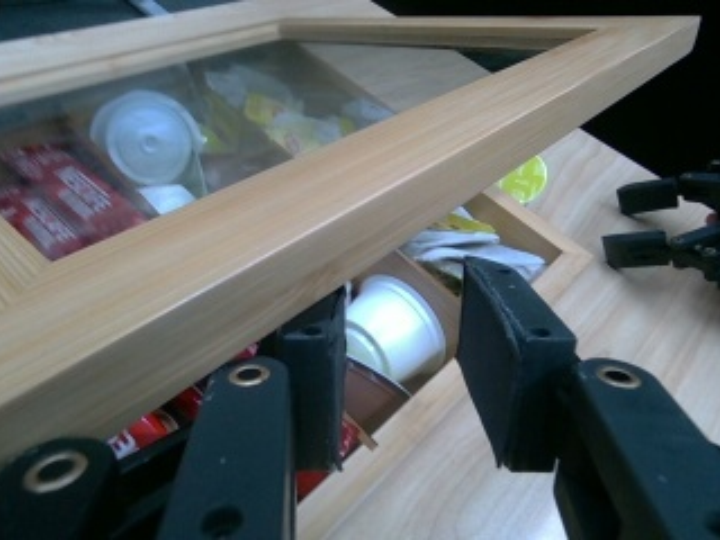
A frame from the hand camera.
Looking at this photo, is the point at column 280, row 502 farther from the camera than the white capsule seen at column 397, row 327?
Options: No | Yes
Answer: No
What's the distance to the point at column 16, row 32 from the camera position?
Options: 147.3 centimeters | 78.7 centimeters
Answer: 147.3 centimeters
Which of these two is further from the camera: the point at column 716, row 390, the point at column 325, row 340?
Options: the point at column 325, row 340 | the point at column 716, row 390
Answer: the point at column 716, row 390
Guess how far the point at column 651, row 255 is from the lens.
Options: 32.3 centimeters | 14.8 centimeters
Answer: 32.3 centimeters
